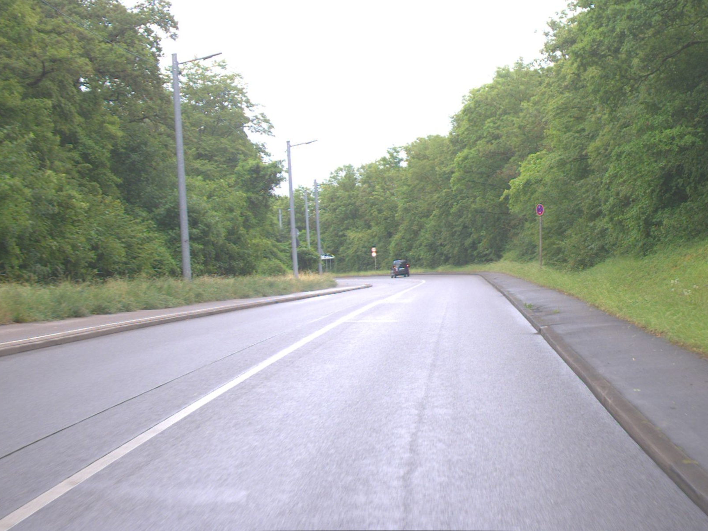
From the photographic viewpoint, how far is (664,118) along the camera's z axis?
44824 mm

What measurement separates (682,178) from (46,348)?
102 ft

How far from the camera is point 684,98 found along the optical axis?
4528cm

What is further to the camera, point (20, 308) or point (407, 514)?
point (20, 308)

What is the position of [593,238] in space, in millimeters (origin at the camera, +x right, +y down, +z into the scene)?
(10239, -1166, 64779)

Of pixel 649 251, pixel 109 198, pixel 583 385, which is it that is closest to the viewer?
pixel 583 385

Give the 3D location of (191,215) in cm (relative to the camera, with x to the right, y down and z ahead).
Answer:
(-740, -224, 6904)

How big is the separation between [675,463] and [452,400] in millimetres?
4699

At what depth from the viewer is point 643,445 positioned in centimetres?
1105

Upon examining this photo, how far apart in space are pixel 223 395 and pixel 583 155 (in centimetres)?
5339

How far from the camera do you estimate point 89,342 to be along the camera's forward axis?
2437cm

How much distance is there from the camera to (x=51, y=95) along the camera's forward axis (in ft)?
196

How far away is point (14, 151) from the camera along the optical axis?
45.9 metres

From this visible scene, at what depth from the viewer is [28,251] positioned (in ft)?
135

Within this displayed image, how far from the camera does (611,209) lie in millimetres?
65236

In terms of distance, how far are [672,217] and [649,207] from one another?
3.73 ft

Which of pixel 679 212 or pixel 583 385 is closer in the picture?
pixel 583 385

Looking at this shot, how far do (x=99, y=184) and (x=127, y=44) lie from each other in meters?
11.6

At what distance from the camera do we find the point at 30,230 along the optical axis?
133 feet

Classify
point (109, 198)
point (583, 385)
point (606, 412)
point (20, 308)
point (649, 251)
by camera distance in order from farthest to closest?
1. point (109, 198)
2. point (649, 251)
3. point (20, 308)
4. point (583, 385)
5. point (606, 412)

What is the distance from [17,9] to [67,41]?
4224mm

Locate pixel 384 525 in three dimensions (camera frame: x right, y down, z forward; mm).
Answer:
(162, 1386, 8129)

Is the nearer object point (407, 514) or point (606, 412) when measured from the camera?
point (407, 514)
